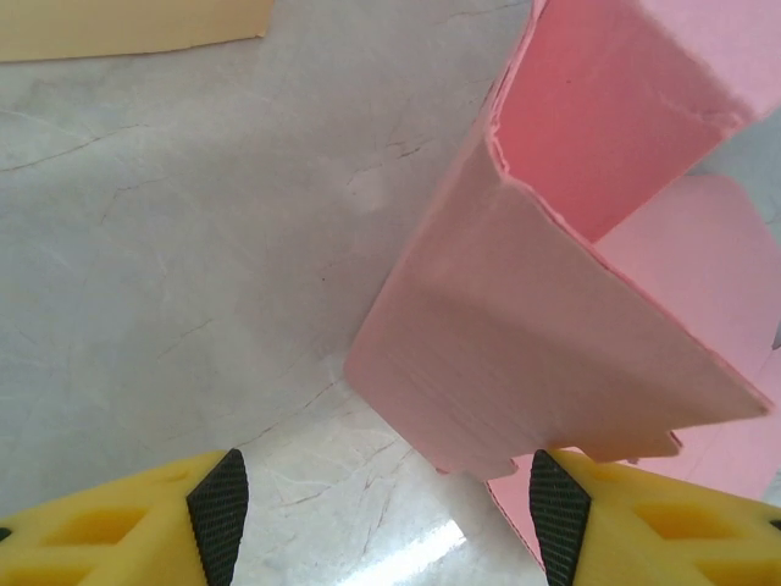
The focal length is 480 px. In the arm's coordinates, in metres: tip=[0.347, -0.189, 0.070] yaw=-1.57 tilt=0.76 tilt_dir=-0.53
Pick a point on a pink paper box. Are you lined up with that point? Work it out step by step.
Pink paper box: at (583, 304)
Where the gripper would land if it went straight down: (308, 445)
Gap right in the image ≈ 0.007 m
Gap up in the image ≈ 0.027 m
Image right, in the arm's axes = (cos(yaw), sin(yaw)) = (cos(-1.57), sin(-1.57)) = (0.001, -1.000)
Image up, in the arm's axes = (-sin(yaw), cos(yaw)) = (1.000, 0.001)
Move = gap right · image right + gap up · image up = 0.007 · (0.001, -1.000) + 0.027 · (1.000, 0.001) = (0.027, -0.007) m
Target = tip + move = (0.347, -0.189) + (0.027, -0.007) = (0.374, -0.196) m
Length of the move = √(0.027² + (-0.007)²) = 0.028 m
Lined up (within 0.02 m)? 0.028 ≥ 0.02, so no
